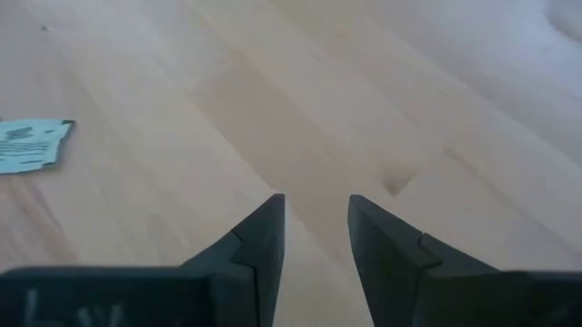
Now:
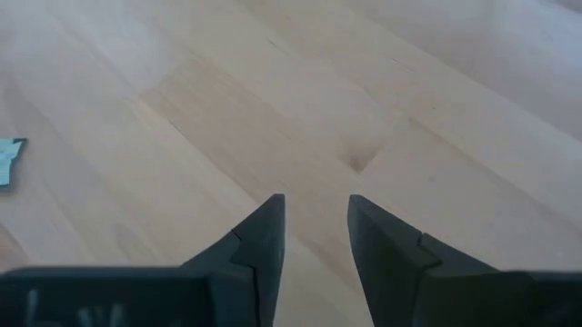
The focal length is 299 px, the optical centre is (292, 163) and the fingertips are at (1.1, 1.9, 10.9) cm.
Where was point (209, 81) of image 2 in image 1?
[252, 87]
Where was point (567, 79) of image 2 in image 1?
out of view
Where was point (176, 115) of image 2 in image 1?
[219, 116]
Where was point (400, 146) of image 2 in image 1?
[436, 174]
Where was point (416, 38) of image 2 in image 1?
[456, 70]
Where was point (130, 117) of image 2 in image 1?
[175, 113]
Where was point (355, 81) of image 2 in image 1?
[394, 105]
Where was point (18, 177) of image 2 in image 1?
[64, 156]
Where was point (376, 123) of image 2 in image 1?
[413, 148]
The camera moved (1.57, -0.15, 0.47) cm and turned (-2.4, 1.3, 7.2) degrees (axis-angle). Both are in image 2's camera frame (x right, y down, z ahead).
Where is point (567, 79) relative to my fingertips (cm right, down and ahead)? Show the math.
Match in image 1: out of view, so can't triangulate
Estimated depth ≈ 16.1 cm
Right of the camera ≈ 15.1 cm
Down from the camera ≈ -4.6 cm
From the fingertips = (right, down, depth) − fingertips = (15.1, -4.6, 16.1) − (1.1, 1.9, 10.9) = (14.0, -6.5, 5.2) cm
Between the fingers? no
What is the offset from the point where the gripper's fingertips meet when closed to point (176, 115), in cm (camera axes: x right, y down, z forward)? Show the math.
Match in image 1: (219, 116)
Lens distortion: small
Corrected for the turn = (219, 116) rotated by (2.4, -1.3, -7.2) degrees = (205, 113)
Shift in x = 205 − 176 = 29 px
Pixels from centre = 205 − 292 = -87 px
Depth = (focal length × move right − pixels from centre × move ahead) / shift = (299 × 1.57 − (-87) × 0.47) / 29 = (469.43 − (-40.89)) / 29 = 510.32 / 29 = 17.6 cm
Right of the camera = (x − centre x) × depth / focal length = (176 − 292) × 17.6 / 299 = -6.8 cm
Down from the camera = (y − centre y) × depth / focal length = (115 − 163) × 17.6 / 299 = -2.8 cm
From the fingertips = (right, down, depth) − fingertips = (-6.8, -2.8, 17.6) − (1.1, 1.9, 10.9) = (-7.9, -4.7, 6.7) cm
Between the fingers? no
